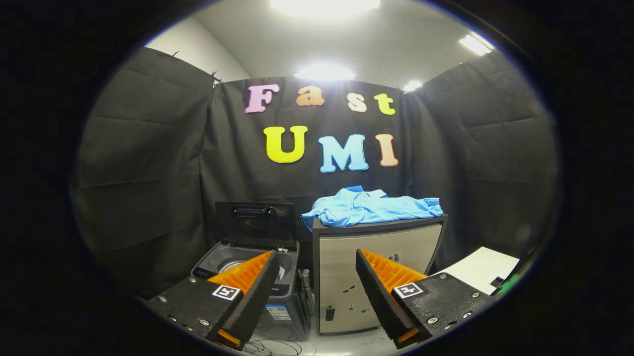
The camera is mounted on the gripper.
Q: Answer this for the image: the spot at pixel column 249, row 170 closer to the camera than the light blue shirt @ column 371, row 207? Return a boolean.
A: false
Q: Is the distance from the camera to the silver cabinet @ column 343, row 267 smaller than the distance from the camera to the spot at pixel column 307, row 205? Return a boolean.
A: true
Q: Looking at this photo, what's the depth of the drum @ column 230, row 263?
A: Seen from the camera, the drum @ column 230, row 263 lies at a depth of 21.1 inches.
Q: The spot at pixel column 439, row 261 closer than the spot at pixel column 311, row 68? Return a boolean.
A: true
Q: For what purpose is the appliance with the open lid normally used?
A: Washing clothes
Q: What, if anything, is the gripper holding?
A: Nothing
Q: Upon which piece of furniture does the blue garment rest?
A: The cabinet
